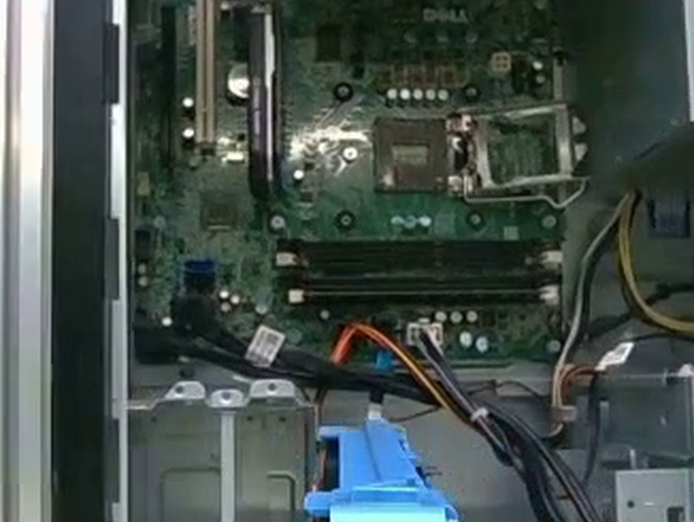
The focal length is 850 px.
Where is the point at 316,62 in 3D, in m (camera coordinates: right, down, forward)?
(-0.018, -0.115, 0.501)

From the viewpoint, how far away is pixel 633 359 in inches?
16.17

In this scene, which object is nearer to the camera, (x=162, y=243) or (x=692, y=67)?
(x=692, y=67)

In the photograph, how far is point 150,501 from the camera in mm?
469

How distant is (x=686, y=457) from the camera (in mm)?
344

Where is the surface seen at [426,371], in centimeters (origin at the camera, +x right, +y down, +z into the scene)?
(4.1, 5.7, 43.3)

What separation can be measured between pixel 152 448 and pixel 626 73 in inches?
12.71

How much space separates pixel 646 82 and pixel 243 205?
22.1cm

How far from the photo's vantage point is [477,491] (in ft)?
1.607

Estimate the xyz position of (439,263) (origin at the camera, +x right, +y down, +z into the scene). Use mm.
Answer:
(52, 2, 480)

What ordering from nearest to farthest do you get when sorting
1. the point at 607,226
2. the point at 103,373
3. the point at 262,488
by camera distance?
the point at 103,373 < the point at 262,488 < the point at 607,226

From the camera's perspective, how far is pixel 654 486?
333 mm

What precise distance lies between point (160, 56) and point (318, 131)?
3.95 inches

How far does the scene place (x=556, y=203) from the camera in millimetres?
491

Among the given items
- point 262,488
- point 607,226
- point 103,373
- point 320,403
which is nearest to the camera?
point 103,373

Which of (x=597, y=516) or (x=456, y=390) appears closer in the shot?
(x=597, y=516)

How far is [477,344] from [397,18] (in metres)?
0.197

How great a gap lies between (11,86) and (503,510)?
1.257ft

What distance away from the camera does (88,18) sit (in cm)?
33.1

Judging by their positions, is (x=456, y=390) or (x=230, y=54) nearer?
(x=456, y=390)

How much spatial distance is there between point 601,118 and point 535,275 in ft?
0.300

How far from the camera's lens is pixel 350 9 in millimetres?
508

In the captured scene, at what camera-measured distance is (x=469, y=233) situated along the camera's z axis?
49.3 centimetres
